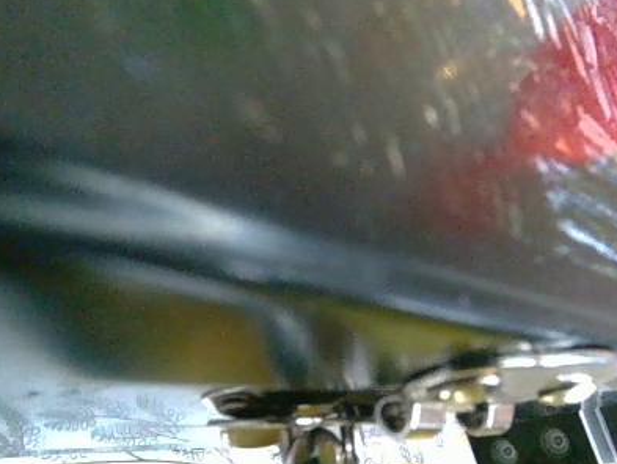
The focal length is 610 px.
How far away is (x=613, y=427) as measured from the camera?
17.0 centimetres

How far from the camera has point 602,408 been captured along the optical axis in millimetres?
171

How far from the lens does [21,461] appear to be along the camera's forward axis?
0.113m

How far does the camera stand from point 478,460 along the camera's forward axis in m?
0.190
